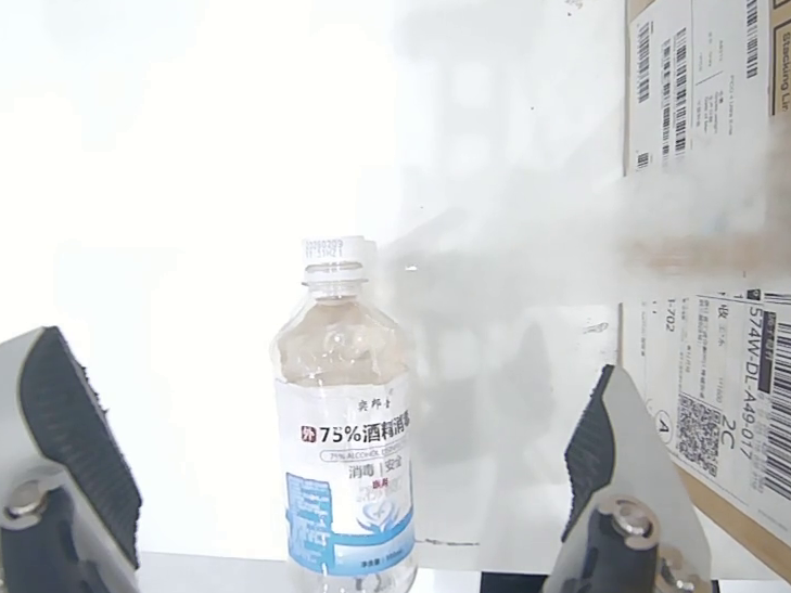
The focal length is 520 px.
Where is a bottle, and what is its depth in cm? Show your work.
Position in the image: (337, 358)
Endpoints: (280, 432), (410, 421)
Span in pixels = sqrt((410 - 280)^2 + (432 - 421)^2) = 130 px
Actual span: about 6.0 cm
Depth = focal length * actual span / span in pixels = 520 * 6.0 / 130 = 24.0 cm
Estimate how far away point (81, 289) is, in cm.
28.7
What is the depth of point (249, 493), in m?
0.30
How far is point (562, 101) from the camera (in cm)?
25.3
